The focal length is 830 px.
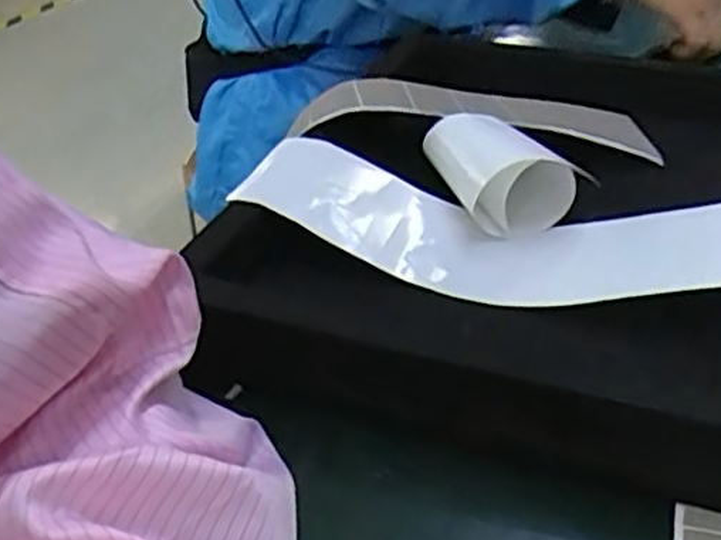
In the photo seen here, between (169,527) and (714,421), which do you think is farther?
(714,421)

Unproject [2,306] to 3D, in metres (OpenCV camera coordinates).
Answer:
(-0.109, 0.011, 0.254)

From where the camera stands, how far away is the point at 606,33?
788 mm

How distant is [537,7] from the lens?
30.73 inches

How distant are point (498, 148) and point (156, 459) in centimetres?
30.8

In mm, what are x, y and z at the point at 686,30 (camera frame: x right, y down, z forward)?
(294, -216, 743)

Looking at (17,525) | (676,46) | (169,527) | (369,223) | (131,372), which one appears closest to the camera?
(17,525)

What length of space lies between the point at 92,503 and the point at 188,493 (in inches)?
1.28

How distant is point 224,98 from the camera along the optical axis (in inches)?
40.08

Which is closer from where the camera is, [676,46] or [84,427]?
[84,427]

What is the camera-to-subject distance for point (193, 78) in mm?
1064

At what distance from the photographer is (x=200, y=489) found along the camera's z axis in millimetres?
297

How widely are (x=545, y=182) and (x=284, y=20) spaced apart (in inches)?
20.29

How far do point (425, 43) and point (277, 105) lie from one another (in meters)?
0.27

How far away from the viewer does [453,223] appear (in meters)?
0.53

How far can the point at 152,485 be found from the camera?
0.29 metres

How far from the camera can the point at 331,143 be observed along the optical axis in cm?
54.2

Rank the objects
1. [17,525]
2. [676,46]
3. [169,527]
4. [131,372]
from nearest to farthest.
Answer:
[17,525] → [169,527] → [131,372] → [676,46]

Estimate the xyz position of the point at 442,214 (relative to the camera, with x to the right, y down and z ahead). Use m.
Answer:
(0.053, -0.036, 0.533)

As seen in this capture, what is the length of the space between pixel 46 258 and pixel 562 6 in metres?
0.61

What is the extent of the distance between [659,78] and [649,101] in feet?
0.09

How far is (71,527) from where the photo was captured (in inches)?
10.49

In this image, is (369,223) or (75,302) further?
(369,223)
